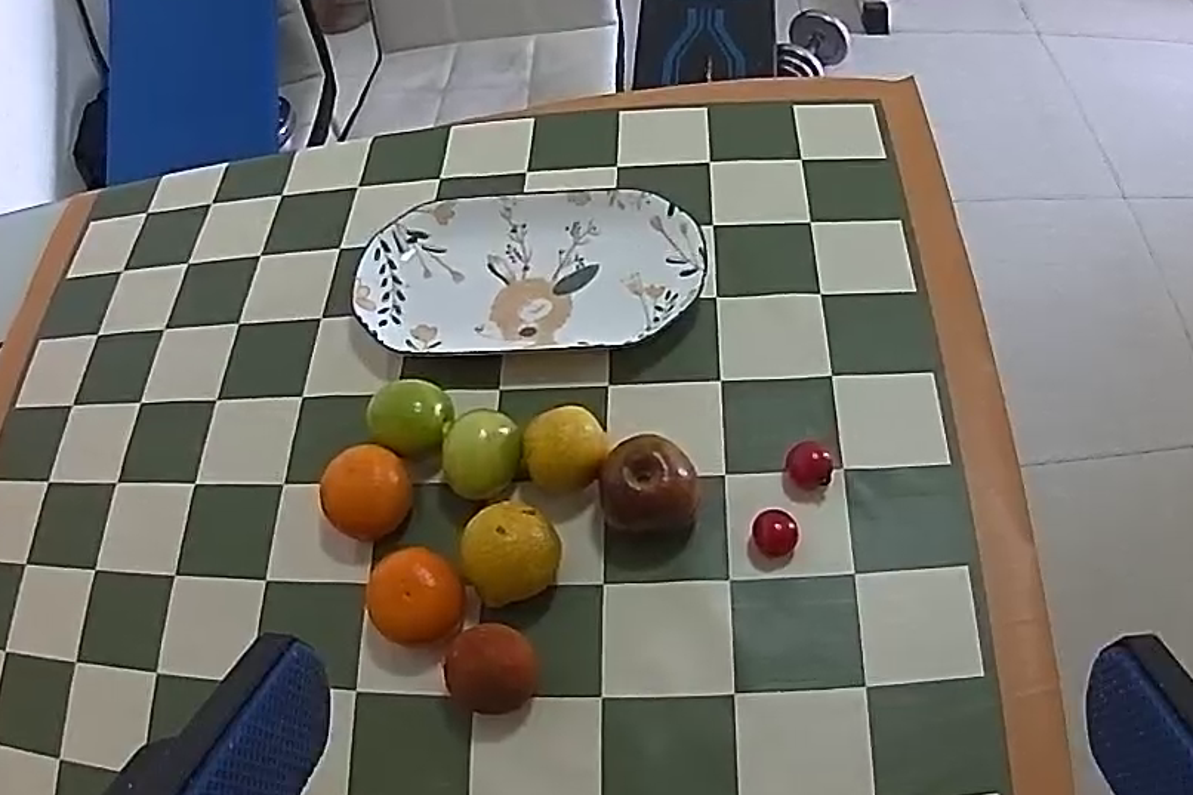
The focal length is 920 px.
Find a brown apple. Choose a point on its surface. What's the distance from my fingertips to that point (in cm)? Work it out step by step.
Where the fingertips would meet: at (713, 630), depth ≈ 12.9 cm
Brown apple: at (643, 480), depth ≈ 56.5 cm
Ahead = object depth − fingertip depth = 56.5 − 12.9 = 43.6 cm
Right of the fingertips ≈ -4.0 cm
Down from the fingertips ≈ 2.6 cm
Distance = √(ahead² + right² + down²) = √(43.6² + (-4.0)² + 2.6²) = 43.9 cm
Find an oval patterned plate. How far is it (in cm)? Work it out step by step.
Location: (552, 265)
Opposite edges: (355, 281), (703, 262)
Size in the image = √((703 − 355)² + (281 − 262)²) = 349 px
Physical size ≈ 28.4 cm
Distance = focal length × physical size ÷ size in the image = 920 × 28.4 ÷ 349 = 74.9 cm
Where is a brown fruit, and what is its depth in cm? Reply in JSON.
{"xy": [487, 666], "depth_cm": 50.5}
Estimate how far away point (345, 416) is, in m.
0.659
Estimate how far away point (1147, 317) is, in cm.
162.4
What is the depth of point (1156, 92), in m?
2.011
